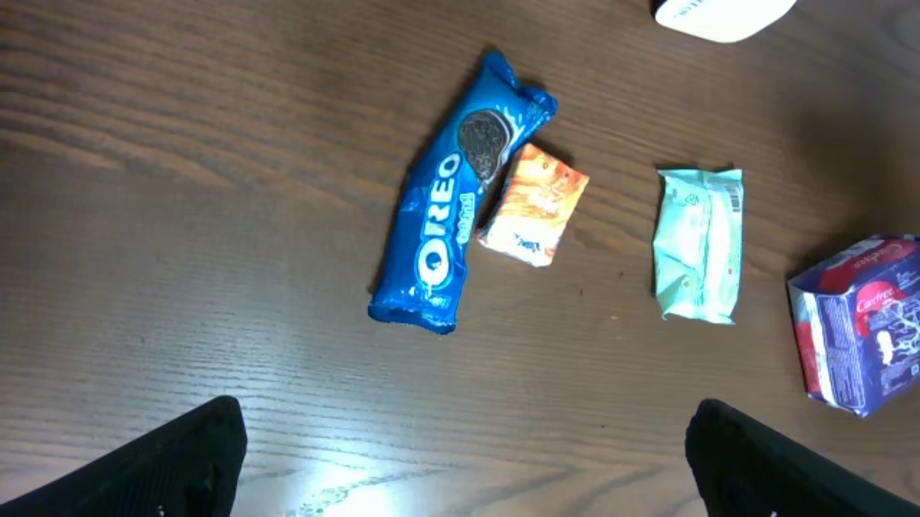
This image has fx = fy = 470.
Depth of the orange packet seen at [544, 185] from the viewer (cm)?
31.4 cm.
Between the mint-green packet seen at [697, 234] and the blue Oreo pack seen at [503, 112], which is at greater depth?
The mint-green packet.
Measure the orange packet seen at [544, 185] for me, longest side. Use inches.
2.8 in.
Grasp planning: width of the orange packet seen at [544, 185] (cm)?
4.9 cm.
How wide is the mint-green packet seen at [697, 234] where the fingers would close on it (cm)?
6.8 cm.
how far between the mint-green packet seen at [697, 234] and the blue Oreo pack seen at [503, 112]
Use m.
0.182 m.
